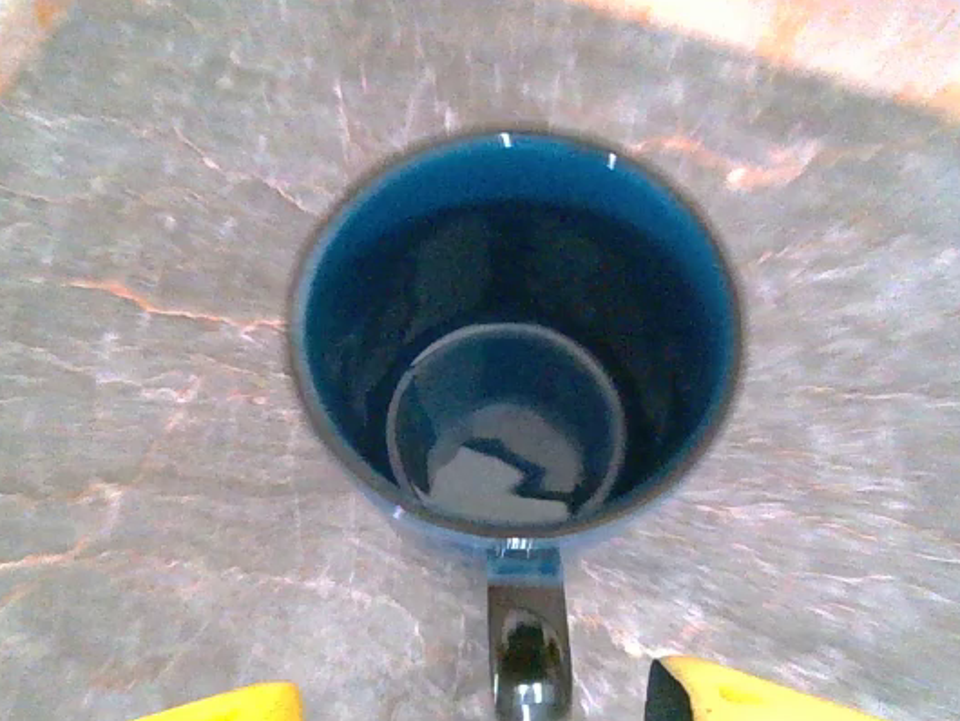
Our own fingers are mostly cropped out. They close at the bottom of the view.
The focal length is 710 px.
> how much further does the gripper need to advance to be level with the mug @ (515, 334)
Around 14.3 cm to go.
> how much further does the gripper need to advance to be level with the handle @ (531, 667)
Around 2.8 cm to go.
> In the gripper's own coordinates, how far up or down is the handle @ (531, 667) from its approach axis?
Move 2.1 cm down.
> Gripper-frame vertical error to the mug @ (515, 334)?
Target offset 0.4 cm up.
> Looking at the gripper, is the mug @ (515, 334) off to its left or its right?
For the mug @ (515, 334), it's right.
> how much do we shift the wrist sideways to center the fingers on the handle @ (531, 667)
Best guess: 1.0 cm right.
